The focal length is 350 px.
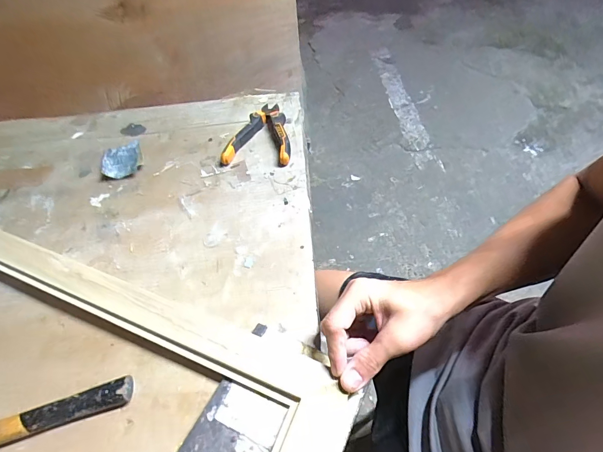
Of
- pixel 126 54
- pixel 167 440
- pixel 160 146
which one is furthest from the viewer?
pixel 126 54

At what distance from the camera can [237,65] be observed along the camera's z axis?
3.916ft

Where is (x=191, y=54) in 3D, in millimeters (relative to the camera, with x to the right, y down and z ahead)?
(-365, -567, 1160)

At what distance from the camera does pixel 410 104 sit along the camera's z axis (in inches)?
77.70

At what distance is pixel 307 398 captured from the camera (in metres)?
0.280

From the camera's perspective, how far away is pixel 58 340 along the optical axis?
0.359 m

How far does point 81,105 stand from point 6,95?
386 millimetres

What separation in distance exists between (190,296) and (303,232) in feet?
0.483

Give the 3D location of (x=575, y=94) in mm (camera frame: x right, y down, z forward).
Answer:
(1455, -701, 1864)

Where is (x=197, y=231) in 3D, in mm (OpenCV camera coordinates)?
(-132, 7, 444)

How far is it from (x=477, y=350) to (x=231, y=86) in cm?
117.3

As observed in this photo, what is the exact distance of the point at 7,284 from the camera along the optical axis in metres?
0.408

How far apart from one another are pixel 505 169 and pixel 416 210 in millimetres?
492

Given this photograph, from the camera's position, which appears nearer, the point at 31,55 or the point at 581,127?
the point at 31,55

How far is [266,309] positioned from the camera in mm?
361

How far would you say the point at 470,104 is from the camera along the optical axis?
1.886 m

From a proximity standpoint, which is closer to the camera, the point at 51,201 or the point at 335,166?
the point at 51,201

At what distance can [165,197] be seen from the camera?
0.497m

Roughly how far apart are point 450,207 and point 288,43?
0.894 meters

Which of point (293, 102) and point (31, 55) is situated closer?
point (293, 102)

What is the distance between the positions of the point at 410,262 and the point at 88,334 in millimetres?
1130

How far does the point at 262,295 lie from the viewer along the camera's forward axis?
0.374 meters

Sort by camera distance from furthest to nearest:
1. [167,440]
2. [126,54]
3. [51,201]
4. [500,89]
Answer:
[500,89]
[126,54]
[51,201]
[167,440]
